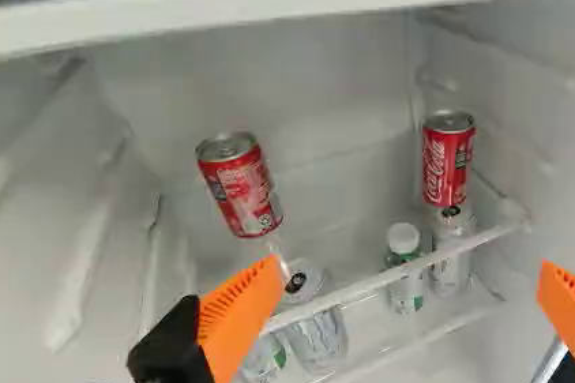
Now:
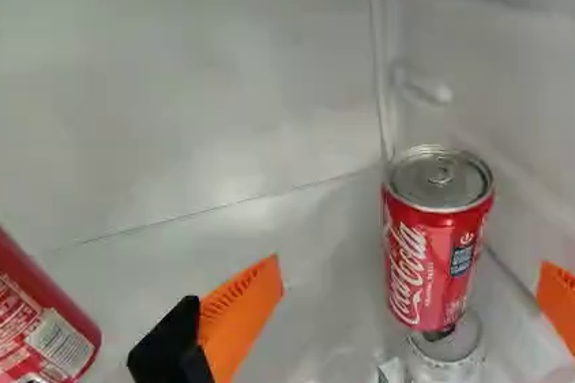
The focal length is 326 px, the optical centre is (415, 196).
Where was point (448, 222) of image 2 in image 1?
[454, 138]
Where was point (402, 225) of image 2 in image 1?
[433, 141]
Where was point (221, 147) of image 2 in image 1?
[320, 122]
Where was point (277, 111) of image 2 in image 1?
[351, 99]
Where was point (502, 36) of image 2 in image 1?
[478, 55]
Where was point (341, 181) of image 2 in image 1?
[386, 145]
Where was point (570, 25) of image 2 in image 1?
[505, 51]
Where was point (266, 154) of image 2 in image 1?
[344, 126]
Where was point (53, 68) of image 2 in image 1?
[244, 76]
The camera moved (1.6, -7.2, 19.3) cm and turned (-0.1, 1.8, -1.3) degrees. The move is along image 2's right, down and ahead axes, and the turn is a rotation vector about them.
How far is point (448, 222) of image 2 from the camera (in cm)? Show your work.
Same point in image 1: (454, 138)
Lens distortion: small
Without the rotation = (454, 138) rotated by (0.1, -1.8, 1.3) degrees = (445, 138)
Shift in y = 138 - 222 = -84 px
Pixels from centre = 138 - 196 = -58 px
Depth = (focal length * move down - pixels from centre * move ahead) / shift = (326 * (-7.2) - (-58) * 19.3) / (-84) = (-2347.2 - (-1119.4)) / (-84) = -1227.8 / (-84) = 14.6 cm
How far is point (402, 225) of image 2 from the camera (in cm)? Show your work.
Same point in image 1: (433, 141)
Lens distortion: small
Without the rotation = (433, 141) rotated by (0.1, -1.8, 1.3) degrees = (424, 141)
Shift in y = 141 - 225 = -84 px
Pixels from centre = 141 - 196 = -55 px
Depth = (focal length * move down - pixels from centre * move ahead) / shift = (326 * (-7.2) - (-55) * 19.3) / (-84) = (-2347.2 - (-1061.5)) / (-84) = -1285.7 / (-84) = 15.3 cm
